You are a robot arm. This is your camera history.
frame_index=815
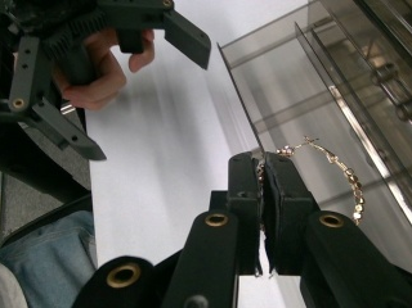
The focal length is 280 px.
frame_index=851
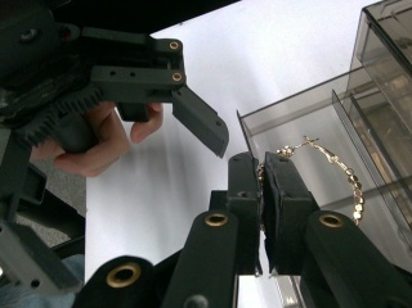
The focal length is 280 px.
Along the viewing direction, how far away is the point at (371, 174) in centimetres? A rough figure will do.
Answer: 20
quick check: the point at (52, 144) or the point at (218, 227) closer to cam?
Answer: point at (218, 227)
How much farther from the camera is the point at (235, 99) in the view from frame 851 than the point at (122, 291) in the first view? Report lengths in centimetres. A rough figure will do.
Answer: 22
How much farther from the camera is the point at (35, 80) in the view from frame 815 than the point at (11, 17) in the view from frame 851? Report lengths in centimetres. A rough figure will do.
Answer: 3
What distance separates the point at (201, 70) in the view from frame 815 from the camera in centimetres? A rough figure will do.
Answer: 31
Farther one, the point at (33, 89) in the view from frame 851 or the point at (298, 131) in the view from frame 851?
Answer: point at (298, 131) in the view from frame 851
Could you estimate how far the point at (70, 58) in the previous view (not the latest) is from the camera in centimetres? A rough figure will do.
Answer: 22
